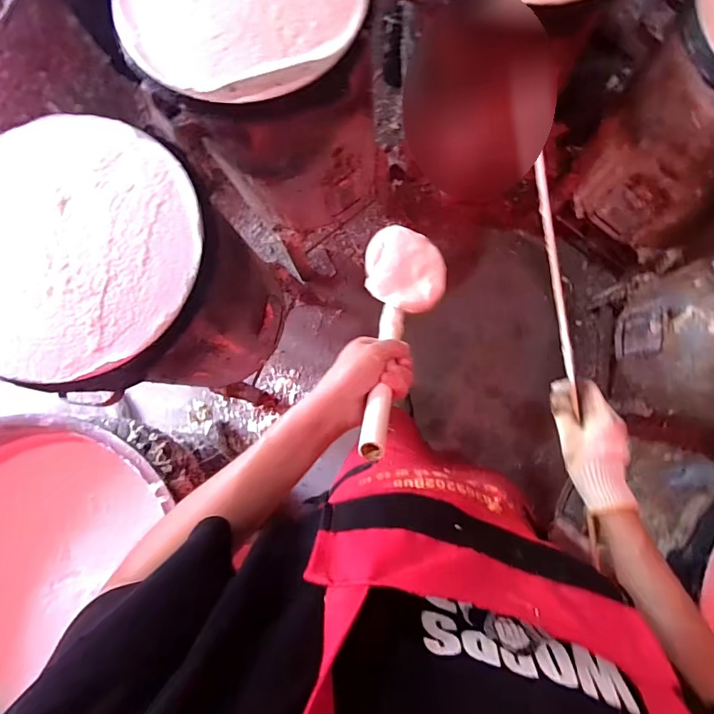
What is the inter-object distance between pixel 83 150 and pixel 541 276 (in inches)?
50.50

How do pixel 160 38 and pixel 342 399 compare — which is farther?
pixel 160 38

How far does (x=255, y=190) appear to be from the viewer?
0.990 m

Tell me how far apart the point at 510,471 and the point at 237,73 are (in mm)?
1262

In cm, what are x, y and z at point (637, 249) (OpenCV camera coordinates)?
(71.9, -27.6, 107.4)

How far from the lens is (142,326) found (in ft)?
2.048

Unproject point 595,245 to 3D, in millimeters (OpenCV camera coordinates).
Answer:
(766, -358, 1355)

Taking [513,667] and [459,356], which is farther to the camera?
[459,356]

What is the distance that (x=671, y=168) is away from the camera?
2.708 feet

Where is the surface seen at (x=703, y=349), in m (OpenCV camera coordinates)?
(0.654, -0.015, 0.787)

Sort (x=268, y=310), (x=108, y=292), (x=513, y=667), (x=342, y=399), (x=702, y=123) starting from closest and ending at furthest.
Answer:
(x=513, y=667)
(x=342, y=399)
(x=108, y=292)
(x=702, y=123)
(x=268, y=310)

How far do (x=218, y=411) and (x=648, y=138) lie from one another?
4.435ft

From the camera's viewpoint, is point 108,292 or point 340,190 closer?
point 108,292

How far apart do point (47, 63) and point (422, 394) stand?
120.1 cm

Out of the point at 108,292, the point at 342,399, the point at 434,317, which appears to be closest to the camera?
the point at 342,399

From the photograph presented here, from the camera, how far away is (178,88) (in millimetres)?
662

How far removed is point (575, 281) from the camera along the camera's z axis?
4.741 ft

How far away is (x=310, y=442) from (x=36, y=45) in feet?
2.986

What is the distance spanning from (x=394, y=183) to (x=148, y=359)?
1101 mm

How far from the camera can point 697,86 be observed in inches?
26.17

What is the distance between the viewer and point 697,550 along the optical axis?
1.860ft

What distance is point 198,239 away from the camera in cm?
63.8

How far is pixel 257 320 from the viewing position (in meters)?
0.960
